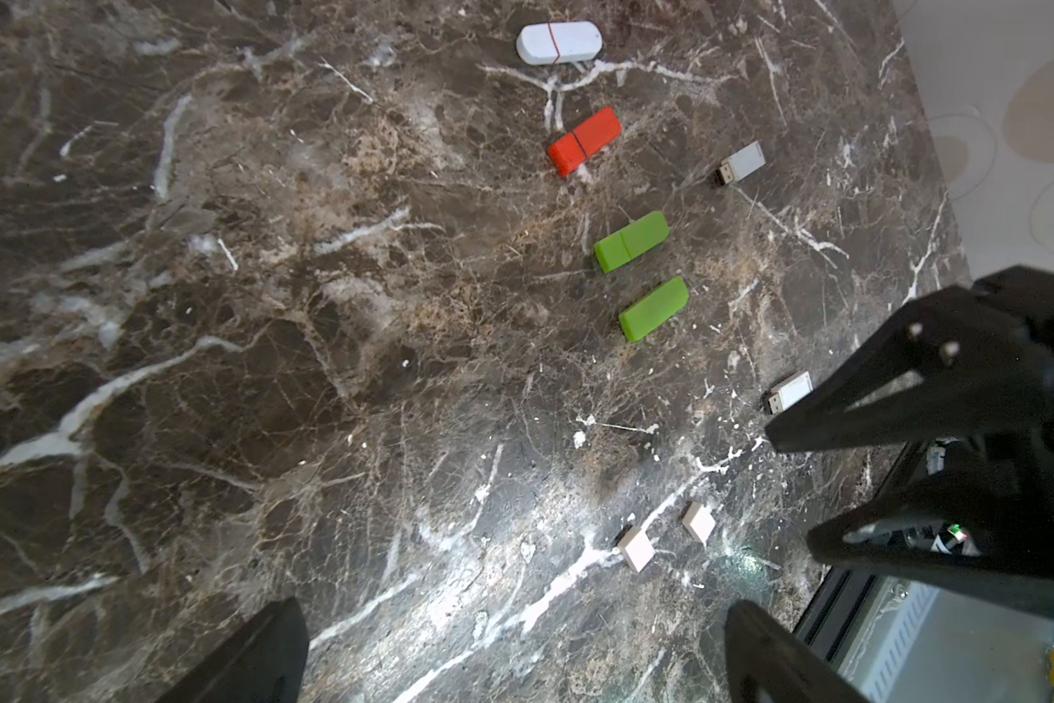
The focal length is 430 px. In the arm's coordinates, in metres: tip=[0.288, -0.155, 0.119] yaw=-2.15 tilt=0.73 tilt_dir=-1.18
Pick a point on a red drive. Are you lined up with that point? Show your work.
Red drive: at (599, 131)
Where the gripper would land if lowered straight down: (401, 528)
Offset right in the picture ≈ 0.110 m
Offset up in the picture ≈ 0.207 m
Picture right, in the arm's axes = (cos(yaw), sin(yaw)) = (cos(-2.15), sin(-2.15)) = (-0.547, -0.837)
Picture up, in the arm's axes = (-sin(yaw), cos(yaw)) = (0.837, -0.547)
Move = offset right * picture right + offset up * picture up = 0.110 * (-0.547, -0.837) + 0.207 * (0.837, -0.547) = (0.113, -0.205) m
Target = tip + move = (0.288, -0.155) + (0.113, -0.205) = (0.401, -0.360) m
Distance to move = sqrt(0.113^2 + (-0.205)^2) = 0.234 m
Lined up (within 0.02 m)? 0.234 >= 0.02, so no
